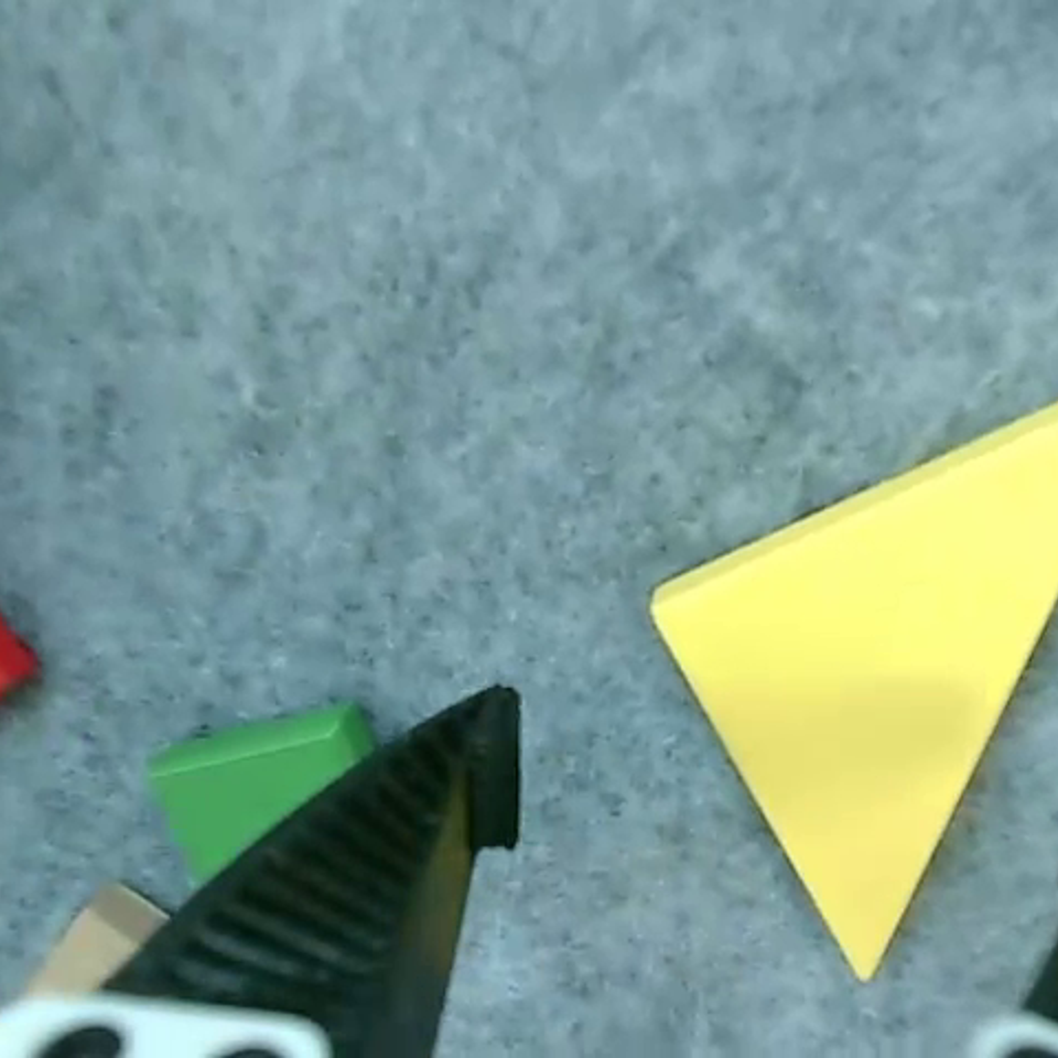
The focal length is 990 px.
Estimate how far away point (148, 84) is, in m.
0.137
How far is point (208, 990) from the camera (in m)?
0.078
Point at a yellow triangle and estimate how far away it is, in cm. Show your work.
Location: (854, 649)
Opposite edges: (744, 547), (1015, 680)
Apparent span = sqrt((1015 - 744)^2 + (680 - 547)^2) = 302 px
Actual span ≈ 4.0 cm
Depth = focal length * actual span / apparent span = 990 * 4.0 / 302 = 13.1 cm
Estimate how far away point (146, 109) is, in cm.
13.8
